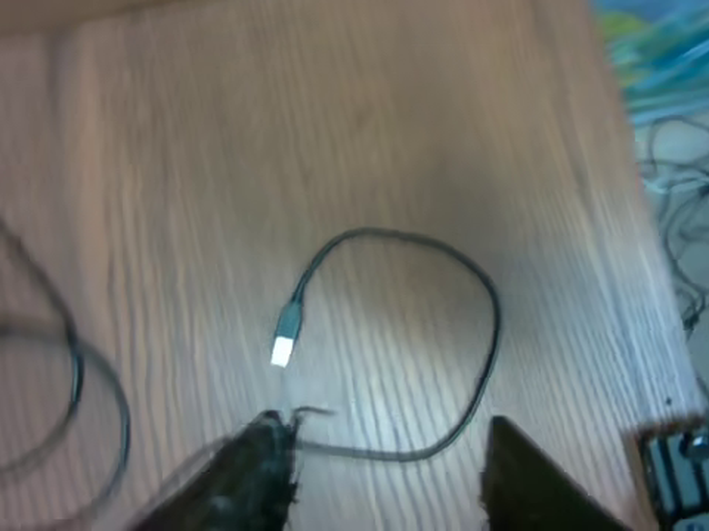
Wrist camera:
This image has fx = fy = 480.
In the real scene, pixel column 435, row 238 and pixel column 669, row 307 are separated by 7.4 in, point to point.
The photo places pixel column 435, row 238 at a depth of 14.1 in.
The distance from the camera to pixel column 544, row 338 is 13.8 in.
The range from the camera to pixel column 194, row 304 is 14.4 in.
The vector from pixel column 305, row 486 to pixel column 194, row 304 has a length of 6.1 in.
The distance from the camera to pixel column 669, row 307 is 13.6 in.
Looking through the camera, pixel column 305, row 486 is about 13.9 in away.
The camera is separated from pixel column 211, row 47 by 14.7 in.
